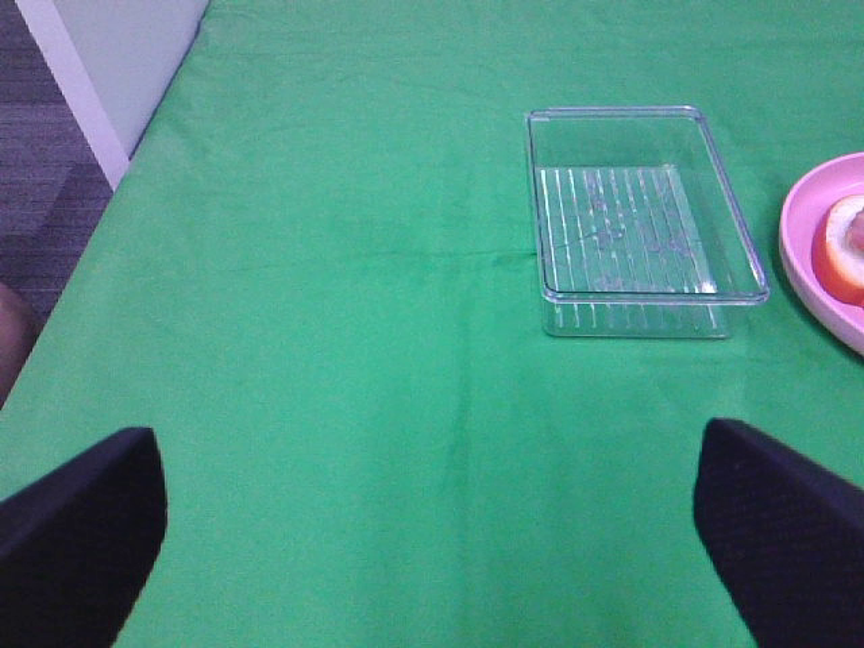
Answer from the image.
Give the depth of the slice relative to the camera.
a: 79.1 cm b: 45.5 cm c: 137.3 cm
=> b: 45.5 cm
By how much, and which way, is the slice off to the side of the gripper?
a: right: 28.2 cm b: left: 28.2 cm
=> a: right: 28.2 cm
